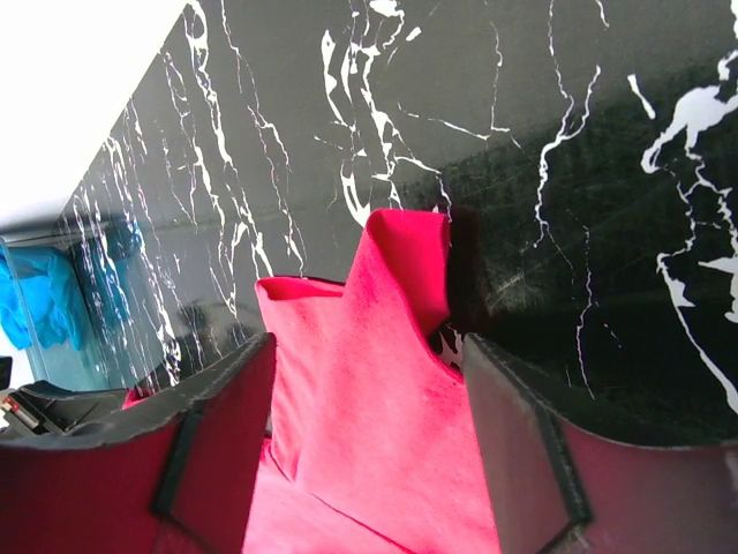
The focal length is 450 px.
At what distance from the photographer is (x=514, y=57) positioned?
12.2 cm

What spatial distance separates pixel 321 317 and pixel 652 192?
144 millimetres

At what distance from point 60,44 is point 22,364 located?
76.0 centimetres

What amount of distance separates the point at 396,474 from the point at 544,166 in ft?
0.467

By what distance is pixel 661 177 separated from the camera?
104mm

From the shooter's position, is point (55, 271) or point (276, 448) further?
point (55, 271)

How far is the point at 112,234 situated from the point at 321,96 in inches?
15.47

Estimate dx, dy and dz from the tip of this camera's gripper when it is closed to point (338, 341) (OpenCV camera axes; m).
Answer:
(-0.013, 0.005, 0.036)

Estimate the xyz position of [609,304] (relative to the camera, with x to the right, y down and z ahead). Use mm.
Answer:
(63, 6, 120)

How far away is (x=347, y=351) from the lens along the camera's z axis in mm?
183

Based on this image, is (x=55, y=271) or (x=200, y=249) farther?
(x=55, y=271)

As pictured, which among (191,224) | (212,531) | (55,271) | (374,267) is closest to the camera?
(212,531)

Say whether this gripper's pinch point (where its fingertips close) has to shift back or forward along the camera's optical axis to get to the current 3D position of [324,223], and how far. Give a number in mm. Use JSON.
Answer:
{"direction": "forward", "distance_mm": 53}

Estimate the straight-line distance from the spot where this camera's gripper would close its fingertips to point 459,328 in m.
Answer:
0.034

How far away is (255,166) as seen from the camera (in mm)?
233

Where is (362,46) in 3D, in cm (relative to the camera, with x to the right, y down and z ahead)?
(-0.4, -8.5, 16.1)

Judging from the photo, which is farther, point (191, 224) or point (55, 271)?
point (55, 271)

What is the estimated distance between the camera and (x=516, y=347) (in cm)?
14.5

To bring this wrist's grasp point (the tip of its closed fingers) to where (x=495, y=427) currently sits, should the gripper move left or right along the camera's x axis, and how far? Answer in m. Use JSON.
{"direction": "right", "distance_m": 0.032}

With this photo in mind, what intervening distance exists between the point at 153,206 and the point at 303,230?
0.208 meters

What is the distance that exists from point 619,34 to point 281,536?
341mm

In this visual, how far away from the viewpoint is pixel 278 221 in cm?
23.0

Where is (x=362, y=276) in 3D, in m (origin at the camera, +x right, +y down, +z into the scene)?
(-0.004, -0.002, 0.161)

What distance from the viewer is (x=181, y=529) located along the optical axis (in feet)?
0.252

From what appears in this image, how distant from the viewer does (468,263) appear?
0.150 m

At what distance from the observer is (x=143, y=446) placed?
64mm

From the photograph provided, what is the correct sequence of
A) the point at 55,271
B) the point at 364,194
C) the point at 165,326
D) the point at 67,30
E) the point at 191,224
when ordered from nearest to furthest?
the point at 364,194 → the point at 67,30 → the point at 191,224 → the point at 165,326 → the point at 55,271
